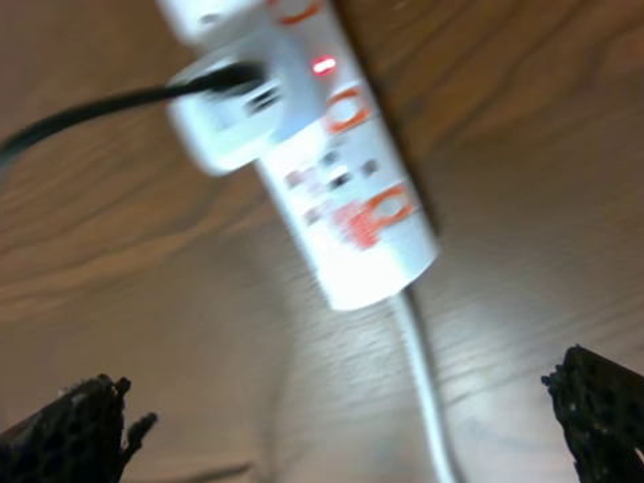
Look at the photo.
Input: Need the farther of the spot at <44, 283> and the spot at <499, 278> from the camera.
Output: the spot at <44, 283>
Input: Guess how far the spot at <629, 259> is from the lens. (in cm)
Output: about 23 centimetres
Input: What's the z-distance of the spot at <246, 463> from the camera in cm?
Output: about 36 centimetres
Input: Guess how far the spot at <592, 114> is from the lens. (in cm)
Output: about 21 centimetres
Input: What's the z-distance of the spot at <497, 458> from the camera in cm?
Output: about 30 centimetres
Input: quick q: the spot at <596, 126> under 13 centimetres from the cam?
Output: no
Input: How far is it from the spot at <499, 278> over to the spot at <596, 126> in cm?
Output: about 9 centimetres
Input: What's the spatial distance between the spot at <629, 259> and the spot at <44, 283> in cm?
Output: about 39 centimetres
